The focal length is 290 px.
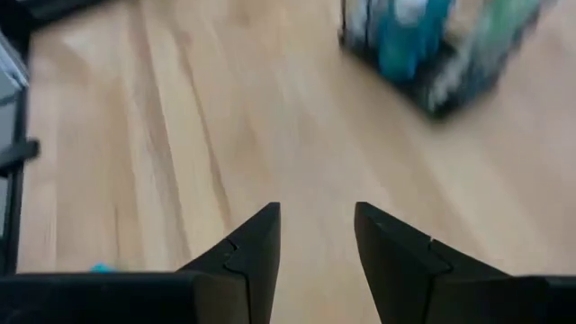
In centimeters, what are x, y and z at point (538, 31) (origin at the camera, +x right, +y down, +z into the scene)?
(26.3, -13.9, 30.3)

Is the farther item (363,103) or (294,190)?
(363,103)

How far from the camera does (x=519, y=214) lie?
0.774 ft

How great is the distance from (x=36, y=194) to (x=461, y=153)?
457 millimetres

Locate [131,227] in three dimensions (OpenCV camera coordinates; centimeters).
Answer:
(-16.0, 6.5, 29.3)

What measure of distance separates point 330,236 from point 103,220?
237 millimetres

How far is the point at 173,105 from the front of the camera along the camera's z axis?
1.145 ft

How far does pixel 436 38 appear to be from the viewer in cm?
27.3

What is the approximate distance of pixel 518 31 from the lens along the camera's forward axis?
19.2 centimetres

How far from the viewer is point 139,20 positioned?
16.92 inches

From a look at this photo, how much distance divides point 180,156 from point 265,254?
27.2cm

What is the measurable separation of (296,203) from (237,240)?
0.203 m

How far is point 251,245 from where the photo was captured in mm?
69

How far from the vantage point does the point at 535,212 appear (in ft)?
0.770

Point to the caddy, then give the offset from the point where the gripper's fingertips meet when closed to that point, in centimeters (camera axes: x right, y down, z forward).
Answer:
(441,45), offset (14.3, -13.7, 18.1)

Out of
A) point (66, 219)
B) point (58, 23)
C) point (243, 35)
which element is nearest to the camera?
point (66, 219)

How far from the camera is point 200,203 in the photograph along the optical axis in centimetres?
29.0

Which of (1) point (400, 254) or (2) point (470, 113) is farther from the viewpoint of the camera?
(2) point (470, 113)
